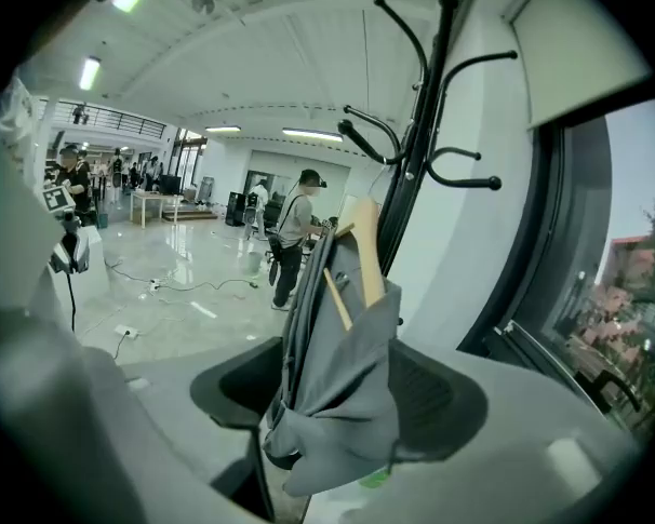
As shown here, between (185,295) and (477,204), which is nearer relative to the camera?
(477,204)

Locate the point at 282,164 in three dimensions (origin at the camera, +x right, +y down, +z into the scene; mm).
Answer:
(-1356, -2889, 4330)

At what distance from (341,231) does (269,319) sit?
166.1cm

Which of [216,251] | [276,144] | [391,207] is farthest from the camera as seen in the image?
[276,144]

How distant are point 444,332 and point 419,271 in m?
0.221

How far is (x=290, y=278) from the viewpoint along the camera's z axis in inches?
70.08

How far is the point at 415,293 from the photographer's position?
504mm

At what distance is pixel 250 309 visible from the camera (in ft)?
5.601

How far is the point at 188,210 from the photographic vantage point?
13.177ft

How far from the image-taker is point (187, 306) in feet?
4.546

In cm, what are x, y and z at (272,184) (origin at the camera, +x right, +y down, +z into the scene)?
(-167.6, -235.8, 454.3)

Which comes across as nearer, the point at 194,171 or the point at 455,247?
the point at 455,247

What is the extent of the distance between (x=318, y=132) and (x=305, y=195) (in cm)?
195.3

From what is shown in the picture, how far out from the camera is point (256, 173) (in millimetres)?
4486

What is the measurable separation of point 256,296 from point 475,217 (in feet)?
7.045

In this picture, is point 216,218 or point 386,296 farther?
point 216,218

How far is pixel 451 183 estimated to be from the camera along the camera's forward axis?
0.191 meters

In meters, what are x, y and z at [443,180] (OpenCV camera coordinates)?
(0.176, -0.122, 0.198)

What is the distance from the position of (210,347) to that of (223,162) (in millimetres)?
5756

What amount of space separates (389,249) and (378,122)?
25.6 centimetres

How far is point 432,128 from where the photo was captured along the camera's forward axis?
0.185 m

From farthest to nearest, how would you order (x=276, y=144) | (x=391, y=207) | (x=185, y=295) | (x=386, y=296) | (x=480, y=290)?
(x=276, y=144) > (x=185, y=295) > (x=480, y=290) > (x=391, y=207) > (x=386, y=296)

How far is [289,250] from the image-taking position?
1656mm
